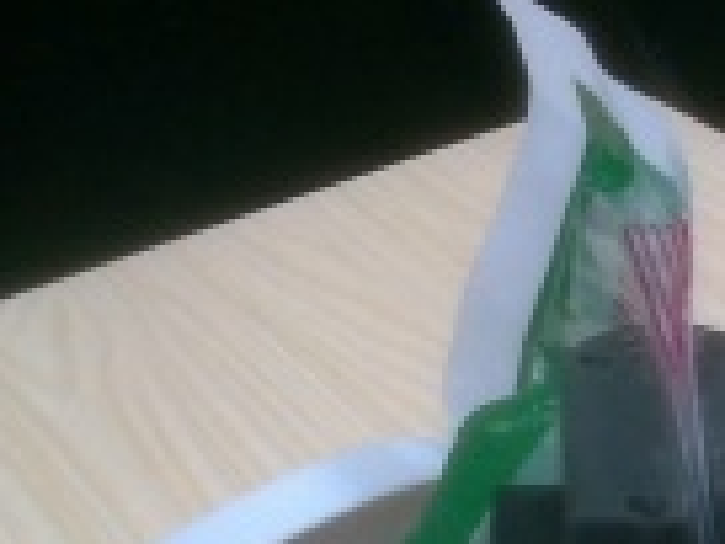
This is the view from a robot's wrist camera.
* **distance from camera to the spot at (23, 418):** 46.1 cm
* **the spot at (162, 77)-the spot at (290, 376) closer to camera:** the spot at (290, 376)
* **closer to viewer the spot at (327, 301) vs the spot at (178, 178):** the spot at (327, 301)
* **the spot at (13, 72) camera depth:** 94.0 cm
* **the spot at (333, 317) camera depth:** 49.8 cm
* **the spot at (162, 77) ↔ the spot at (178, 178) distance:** 9.0 cm
